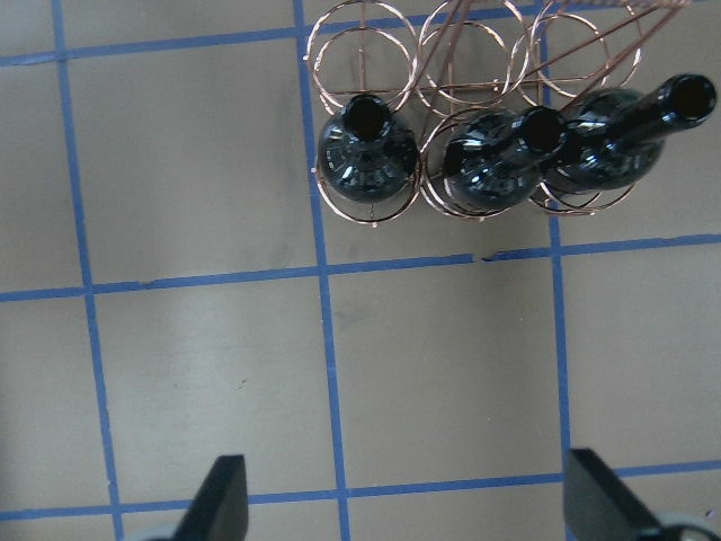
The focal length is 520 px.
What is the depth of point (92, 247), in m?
0.535
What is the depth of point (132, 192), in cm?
53.0
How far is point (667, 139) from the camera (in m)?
0.515
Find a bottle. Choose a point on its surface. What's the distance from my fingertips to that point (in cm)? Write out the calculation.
Where the fingertips would meet: pixel (402, 463), depth ≈ 16.0 cm
Bottle: pixel (366, 147), depth ≈ 27.7 cm
Ahead = object depth − fingertip depth = 27.7 − 16.0 = 11.7 cm
Right of the fingertips ≈ -1.1 cm
Down from the fingertips ≈ -12.4 cm
Total distance = √(ahead² + right² + down²) = √(11.7² + (-1.1)² + (-12.4)²) = 17.1 cm
